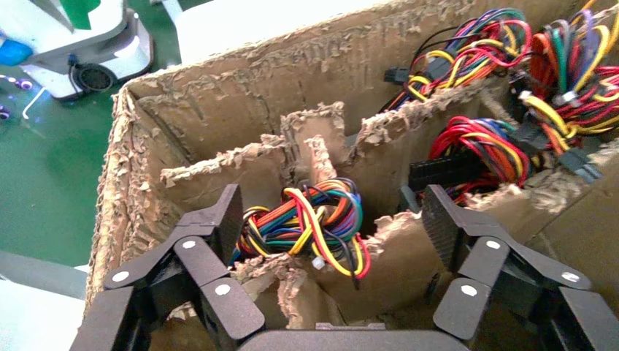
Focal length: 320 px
What is the distance between the camera and point 76,36 (mm)? Answer in a sentence.
Answer: The estimated depth of point 76,36 from the camera is 1419mm.
What is the distance between the camera and point 406,93 (mm)? Answer in a sentence.
Answer: The estimated depth of point 406,93 from the camera is 238mm.
What is the distance between the camera and point 82,138 (mm)? Answer in a sentence.
Answer: The estimated depth of point 82,138 from the camera is 1531mm.
What is the distance between the camera and point 324,110 (mm)? Answer in a sentence.
Answer: The estimated depth of point 324,110 from the camera is 225mm.
What is the distance between the camera and point 518,25 (mm)? Answer in a sentence.
Answer: The estimated depth of point 518,25 from the camera is 203mm.
What is the distance between the camera and point 568,139 (mm)? Answer in a sentence.
Answer: The estimated depth of point 568,139 from the camera is 167mm.
